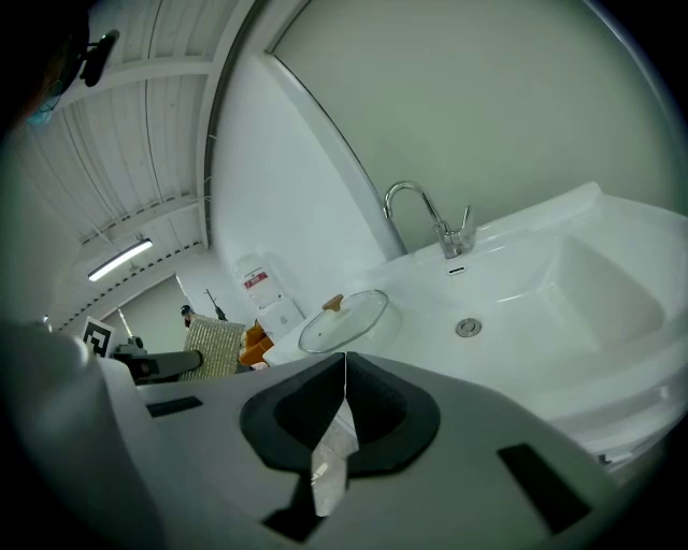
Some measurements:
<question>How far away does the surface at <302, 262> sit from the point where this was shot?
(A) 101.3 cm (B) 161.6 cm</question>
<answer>A</answer>
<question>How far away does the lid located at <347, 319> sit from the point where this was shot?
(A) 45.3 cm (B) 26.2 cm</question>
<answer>A</answer>
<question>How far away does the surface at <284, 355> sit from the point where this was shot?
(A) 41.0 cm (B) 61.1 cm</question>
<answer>A</answer>
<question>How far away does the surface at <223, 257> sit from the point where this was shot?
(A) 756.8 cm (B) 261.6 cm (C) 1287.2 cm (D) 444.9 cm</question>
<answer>B</answer>
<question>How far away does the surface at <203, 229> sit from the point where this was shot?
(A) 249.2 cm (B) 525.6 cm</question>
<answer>A</answer>
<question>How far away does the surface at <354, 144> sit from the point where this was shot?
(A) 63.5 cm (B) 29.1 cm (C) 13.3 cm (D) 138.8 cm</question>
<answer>A</answer>
